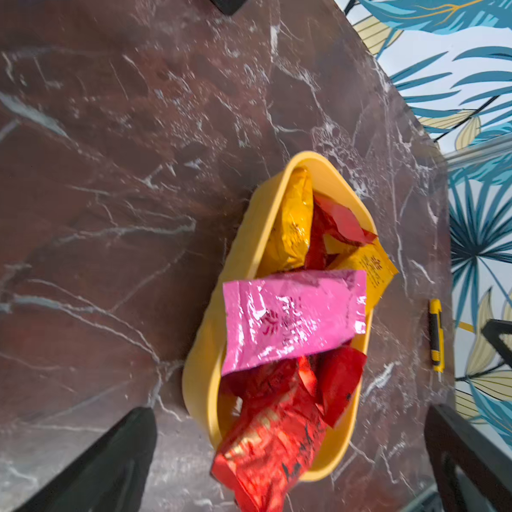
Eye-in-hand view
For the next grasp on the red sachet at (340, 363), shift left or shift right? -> right
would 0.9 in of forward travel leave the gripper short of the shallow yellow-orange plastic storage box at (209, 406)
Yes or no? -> yes
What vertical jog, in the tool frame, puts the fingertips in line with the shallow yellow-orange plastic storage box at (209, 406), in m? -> 0.061 m down
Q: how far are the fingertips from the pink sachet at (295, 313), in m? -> 0.093 m
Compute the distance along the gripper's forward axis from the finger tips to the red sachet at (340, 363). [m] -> 0.097 m
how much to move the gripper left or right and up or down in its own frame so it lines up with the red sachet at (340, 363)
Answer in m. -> 0.038 m right, 0.079 m down
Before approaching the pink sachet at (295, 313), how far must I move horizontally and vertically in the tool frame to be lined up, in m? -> 0.003 m right, 0.028 m down
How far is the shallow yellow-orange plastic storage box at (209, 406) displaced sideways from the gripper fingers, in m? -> 0.047 m left
